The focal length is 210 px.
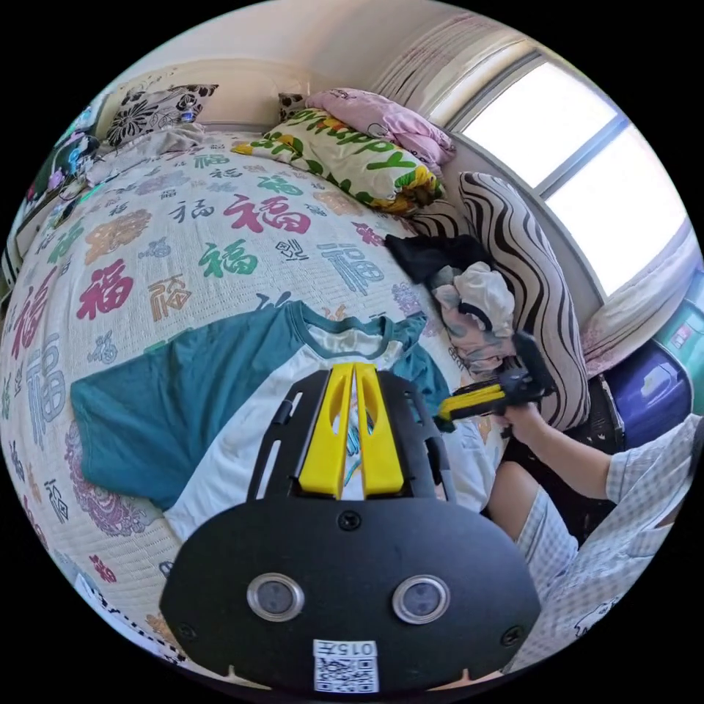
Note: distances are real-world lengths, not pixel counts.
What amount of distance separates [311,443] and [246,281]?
36.2cm

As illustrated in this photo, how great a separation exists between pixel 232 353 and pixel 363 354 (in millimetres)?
224

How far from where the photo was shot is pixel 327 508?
0.05m

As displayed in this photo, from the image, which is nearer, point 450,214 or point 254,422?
point 254,422

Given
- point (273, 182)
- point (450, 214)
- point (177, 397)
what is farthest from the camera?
point (450, 214)

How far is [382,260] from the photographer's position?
0.58 metres

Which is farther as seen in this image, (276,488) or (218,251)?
(218,251)

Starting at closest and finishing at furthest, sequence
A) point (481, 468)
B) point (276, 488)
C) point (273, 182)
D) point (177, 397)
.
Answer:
point (276, 488) → point (177, 397) → point (481, 468) → point (273, 182)

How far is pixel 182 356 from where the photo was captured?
0.23 m

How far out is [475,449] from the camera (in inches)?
17.18

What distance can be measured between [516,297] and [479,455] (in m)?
0.50

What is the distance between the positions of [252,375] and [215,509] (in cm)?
19.2

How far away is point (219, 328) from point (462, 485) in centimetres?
56.9

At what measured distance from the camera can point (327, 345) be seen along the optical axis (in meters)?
0.36

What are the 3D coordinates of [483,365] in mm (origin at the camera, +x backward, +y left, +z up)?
(-558, -390, -19)

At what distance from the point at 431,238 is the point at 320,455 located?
889 millimetres

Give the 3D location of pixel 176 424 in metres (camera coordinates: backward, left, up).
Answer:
(-0.196, 0.231, -0.084)

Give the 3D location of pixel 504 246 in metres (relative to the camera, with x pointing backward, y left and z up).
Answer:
(-0.553, -0.527, 0.400)

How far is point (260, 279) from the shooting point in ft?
1.15

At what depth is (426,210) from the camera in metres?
0.85

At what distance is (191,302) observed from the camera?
27.2cm

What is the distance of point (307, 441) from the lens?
0.07m

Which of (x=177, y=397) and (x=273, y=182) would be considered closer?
(x=177, y=397)
